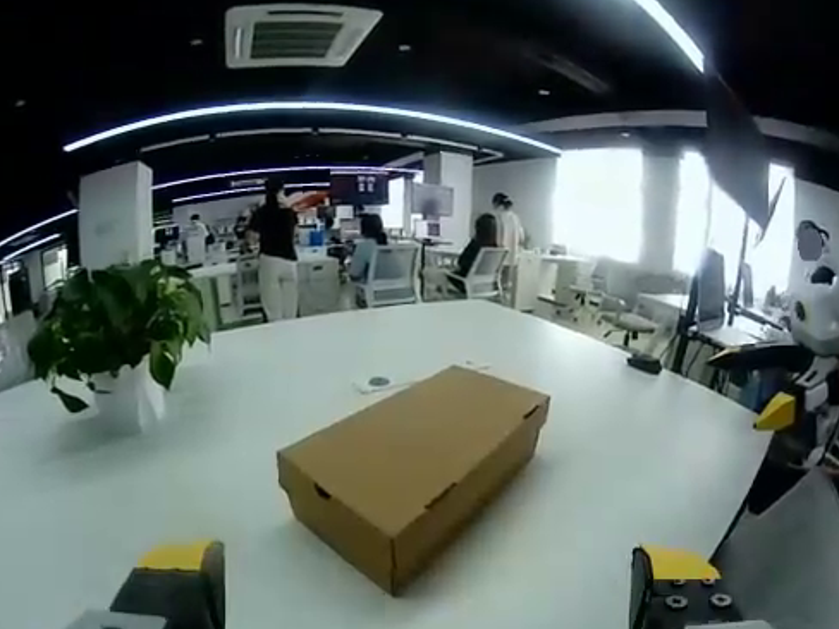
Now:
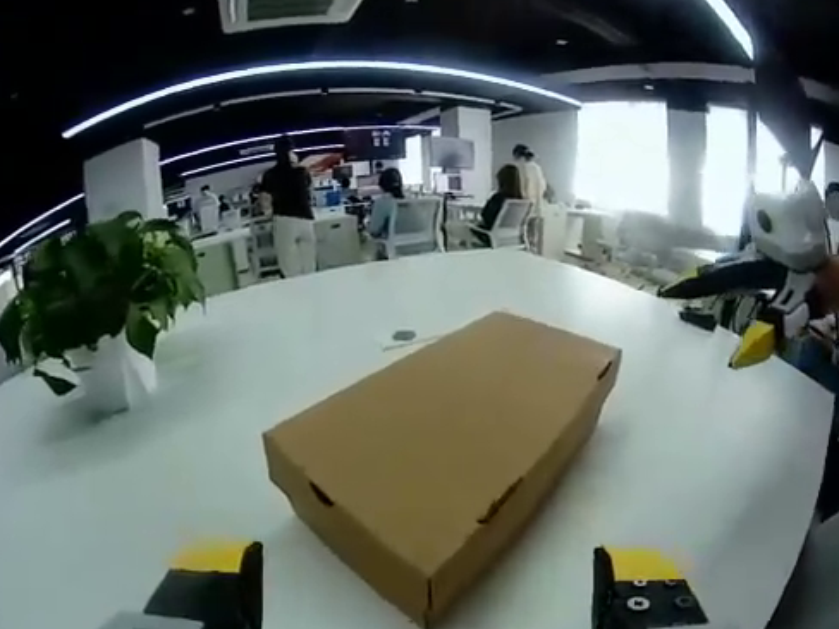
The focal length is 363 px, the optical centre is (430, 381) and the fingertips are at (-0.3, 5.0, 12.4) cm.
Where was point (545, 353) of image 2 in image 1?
[488, 399]
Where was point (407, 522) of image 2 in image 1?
[379, 506]
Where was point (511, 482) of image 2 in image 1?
[447, 485]
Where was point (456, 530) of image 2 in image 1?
[410, 512]
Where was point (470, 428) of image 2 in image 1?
[424, 452]
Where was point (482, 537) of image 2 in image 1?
[429, 521]
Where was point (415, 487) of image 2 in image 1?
[384, 486]
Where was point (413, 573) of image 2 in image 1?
[380, 536]
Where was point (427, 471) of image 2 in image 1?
[392, 477]
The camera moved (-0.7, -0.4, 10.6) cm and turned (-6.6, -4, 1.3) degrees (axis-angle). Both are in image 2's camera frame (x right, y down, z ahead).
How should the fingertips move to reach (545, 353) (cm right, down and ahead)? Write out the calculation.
Same point in image 1: (488, 399)
Lens distortion: too large to triangulate
Depth by eye ≈ 32.6 cm
Right of the camera ≈ 10.8 cm
Down from the camera ≈ -2.7 cm
Offset = (right, down, depth) - fingertips = (10.8, -2.7, 32.6) - (-0.3, 5.0, 12.4) = (11.1, -7.7, 20.2) cm
If I closed now, would that point be between the fingertips? no
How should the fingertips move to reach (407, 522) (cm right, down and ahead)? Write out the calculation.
Same point in image 1: (379, 506)
Lens distortion: small
Corrected for the turn = (379, 506) rotated by (6.6, 4, -1.3) degrees = (408, 461)
Disparity in y = 461 - 522 = -61 px
Pixels from centre = 461 - 381 = 80 px
Depth = (focal length × move down - pixels from centre × move ahead) / disparity = (363 × (-0.4) - 80 × 10.6) / (-61) = (-145.2 - 848) / (-61) = -993.2 / (-61) = 16.3 cm
Right of the camera ≈ -1.1 cm
Down from the camera ≈ 6.7 cm
Offset = (right, down, depth) - fingertips = (-1.1, 6.7, 16.3) - (-0.3, 5.0, 12.4) = (-0.8, 1.7, 3.9) cm
If I closed now, would that point be between the fingertips? no
